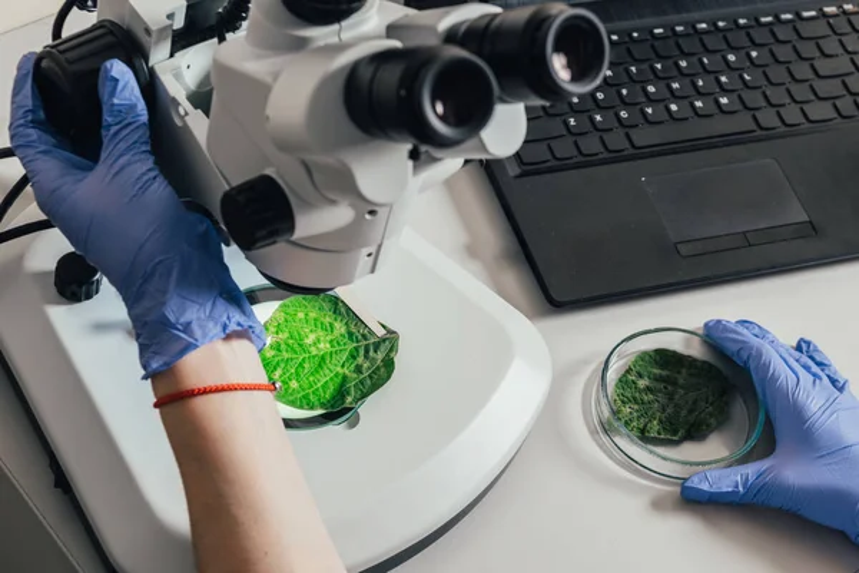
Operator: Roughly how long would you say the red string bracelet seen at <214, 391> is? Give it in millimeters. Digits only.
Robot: 64
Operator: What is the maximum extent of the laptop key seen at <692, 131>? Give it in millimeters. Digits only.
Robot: 87
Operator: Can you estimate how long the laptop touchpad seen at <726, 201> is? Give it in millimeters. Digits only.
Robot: 98
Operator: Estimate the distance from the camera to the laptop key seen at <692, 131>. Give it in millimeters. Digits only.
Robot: 982
